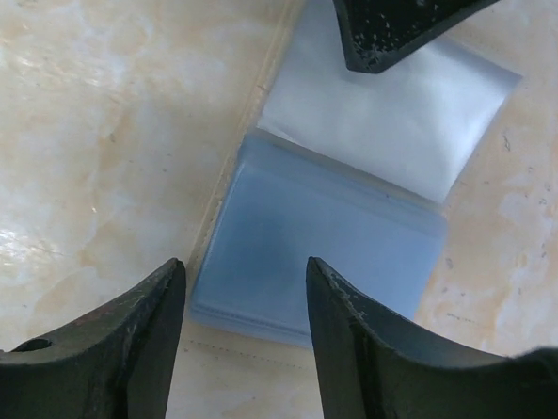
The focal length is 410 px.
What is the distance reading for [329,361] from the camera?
0.111m

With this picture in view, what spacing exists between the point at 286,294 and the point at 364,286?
34 mm

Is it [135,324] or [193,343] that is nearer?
[135,324]

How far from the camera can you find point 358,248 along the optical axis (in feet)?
0.538

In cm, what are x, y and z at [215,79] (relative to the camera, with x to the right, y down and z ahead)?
(-2.3, -4.6, 14.3)

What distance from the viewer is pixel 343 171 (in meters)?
0.163

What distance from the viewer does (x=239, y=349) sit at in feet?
0.548

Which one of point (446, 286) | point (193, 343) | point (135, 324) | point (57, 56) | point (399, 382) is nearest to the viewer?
point (399, 382)

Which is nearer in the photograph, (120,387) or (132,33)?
(120,387)

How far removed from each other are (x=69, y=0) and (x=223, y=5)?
5.0 cm

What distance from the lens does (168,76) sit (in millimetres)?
138

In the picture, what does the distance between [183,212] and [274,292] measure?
46 mm

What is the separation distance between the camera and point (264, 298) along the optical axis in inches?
6.13

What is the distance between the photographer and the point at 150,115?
139mm

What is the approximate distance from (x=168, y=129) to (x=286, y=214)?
52 millimetres

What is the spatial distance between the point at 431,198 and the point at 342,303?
100mm

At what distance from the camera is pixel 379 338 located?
78 mm

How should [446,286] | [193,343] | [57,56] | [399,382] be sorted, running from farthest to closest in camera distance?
[446,286], [193,343], [57,56], [399,382]

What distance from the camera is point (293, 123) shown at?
0.156m

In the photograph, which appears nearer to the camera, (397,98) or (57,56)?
(57,56)

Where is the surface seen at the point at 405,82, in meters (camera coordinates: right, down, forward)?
(0.051, -0.051, 0.167)

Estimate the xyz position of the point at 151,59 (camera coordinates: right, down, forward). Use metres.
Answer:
(-0.043, -0.051, 0.135)
